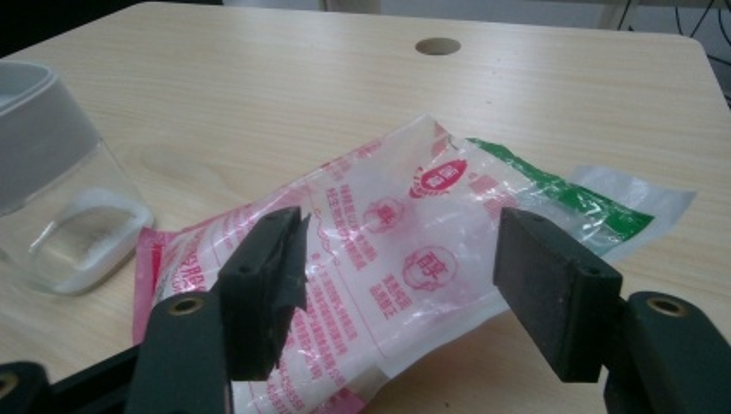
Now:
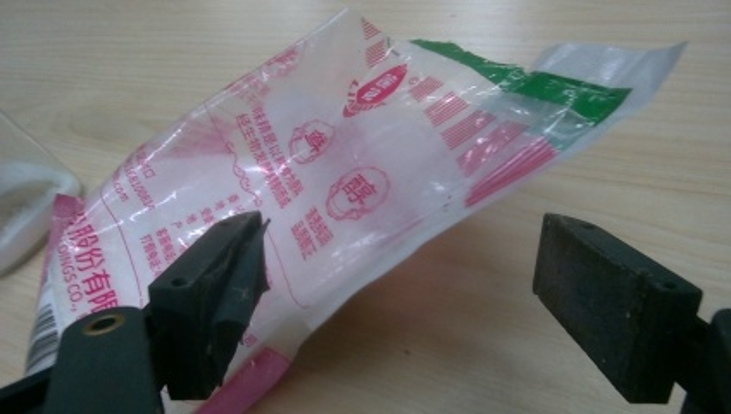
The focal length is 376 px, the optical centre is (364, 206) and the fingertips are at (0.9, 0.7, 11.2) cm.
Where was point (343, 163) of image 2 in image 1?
[415, 239]
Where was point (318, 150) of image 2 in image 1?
[387, 223]
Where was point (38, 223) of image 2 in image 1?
[120, 249]
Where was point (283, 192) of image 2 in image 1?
[358, 255]
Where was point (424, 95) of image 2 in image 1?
[483, 190]
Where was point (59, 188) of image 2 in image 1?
[137, 220]
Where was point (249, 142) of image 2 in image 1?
[332, 210]
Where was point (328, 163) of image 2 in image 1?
[400, 236]
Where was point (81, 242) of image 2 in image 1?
[191, 280]
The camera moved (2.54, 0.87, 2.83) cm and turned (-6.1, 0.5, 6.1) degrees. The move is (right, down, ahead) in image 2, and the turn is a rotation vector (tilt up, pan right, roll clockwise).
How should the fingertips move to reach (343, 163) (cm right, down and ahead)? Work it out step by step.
In image 1: (415, 239)
Lens distortion: small
With the camera's turn undone = (415, 239) rotated by (6.1, -0.5, -6.1) degrees = (413, 194)
Shift in x = 413 − 343 = 70 px
Pixels from centre = 413 − 364 = 49 px
Depth = (focal length × move right − pixels from centre × move ahead) / shift = (376 × 2.54 − 49 × 2.83) / 70 = (955.04 − 138.67) / 70 = 816.37 / 70 = 11.7 cm
Right of the camera = (x − centre x) × depth / focal length = (343 − 364) × 11.7 / 376 = -0.7 cm
Down from the camera = (y − centre y) × depth / focal length = (163 − 206) × 11.7 / 376 = -1.3 cm
Offset = (right, down, depth) − fingertips = (-0.7, -1.3, 11.7) − (0.9, 0.7, 11.2) = (-1.6, -2.0, 0.5) cm
Is that point where the fingertips would close? maybe
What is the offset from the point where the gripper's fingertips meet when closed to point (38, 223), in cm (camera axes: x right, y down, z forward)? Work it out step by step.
In image 1: (120, 249)
Lens distortion: small
With the camera's turn undone = (120, 249) rotated by (6.1, -0.5, -6.1) degrees = (122, 235)
Shift in x = 122 − 38 = 84 px
Pixels from centre = 122 − 364 = -242 px
Depth = (focal length × move right − pixels from centre × move ahead) / shift = (376 × 2.54 − (-242) × 2.83) / 84 = (955.04 − (-684.86)) / 84 = 1639.9 / 84 = 19.5 cm
Right of the camera ≈ -17.1 cm
Down from the camera ≈ 0.9 cm
Offset = (right, down, depth) − fingertips = (-17.1, 0.9, 19.5) − (0.9, 0.7, 11.2) = (-18.0, 0.2, 8.3) cm
Is that point where the fingertips would close? no
